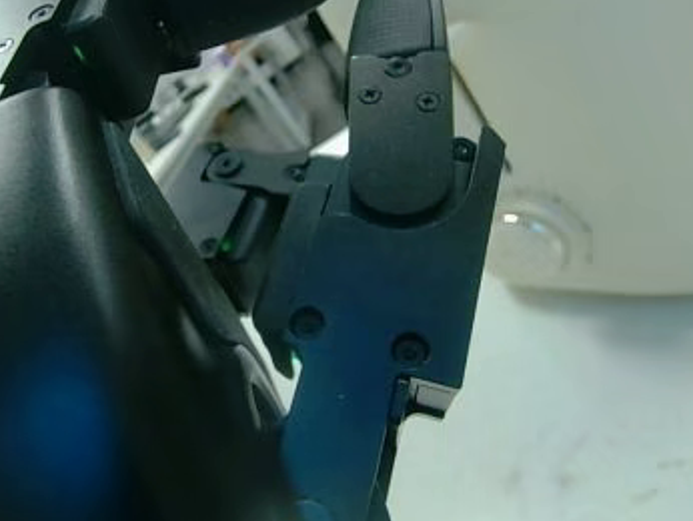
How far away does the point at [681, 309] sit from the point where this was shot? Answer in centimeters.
Close to 23.0 centimeters.
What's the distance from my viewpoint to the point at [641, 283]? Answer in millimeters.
Estimated at 223 millimeters.
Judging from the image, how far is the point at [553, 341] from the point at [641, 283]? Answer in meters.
Roughly 0.043 meters.
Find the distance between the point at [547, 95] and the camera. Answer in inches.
Somewhere near 7.4 inches.
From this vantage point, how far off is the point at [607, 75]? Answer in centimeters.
Looks like 17.9 centimeters.
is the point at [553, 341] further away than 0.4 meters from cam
no
